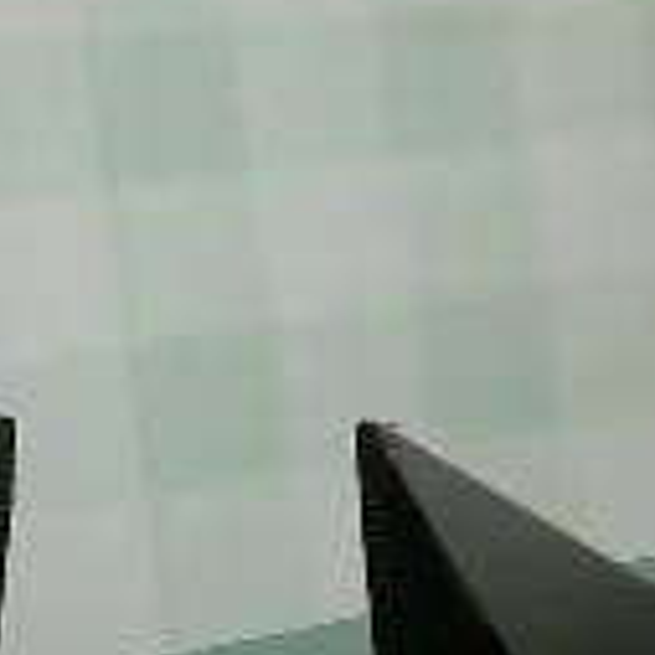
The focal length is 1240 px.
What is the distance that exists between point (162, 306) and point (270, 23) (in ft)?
0.26

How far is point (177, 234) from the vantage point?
12.34 inches

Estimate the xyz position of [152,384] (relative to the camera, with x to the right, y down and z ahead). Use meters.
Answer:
(-0.044, 0.014, 0.311)

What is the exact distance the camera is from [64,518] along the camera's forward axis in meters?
0.30

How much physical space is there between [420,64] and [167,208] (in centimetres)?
8.0

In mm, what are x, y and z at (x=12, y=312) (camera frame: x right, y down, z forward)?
(-77, -4, 300)

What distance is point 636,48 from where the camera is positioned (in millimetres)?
357

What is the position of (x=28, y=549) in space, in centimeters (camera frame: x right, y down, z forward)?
(-7.3, 5.4, 30.0)

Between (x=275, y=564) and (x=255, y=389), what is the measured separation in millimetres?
45

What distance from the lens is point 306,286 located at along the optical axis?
325 mm

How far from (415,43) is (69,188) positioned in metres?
0.10

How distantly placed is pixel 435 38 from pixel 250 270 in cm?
8.2

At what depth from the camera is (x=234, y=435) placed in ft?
1.04

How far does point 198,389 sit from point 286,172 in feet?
0.20

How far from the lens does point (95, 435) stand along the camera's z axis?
0.31 m

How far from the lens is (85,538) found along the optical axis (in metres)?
0.30

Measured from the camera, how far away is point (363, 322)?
0.33 meters

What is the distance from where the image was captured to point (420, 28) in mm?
335
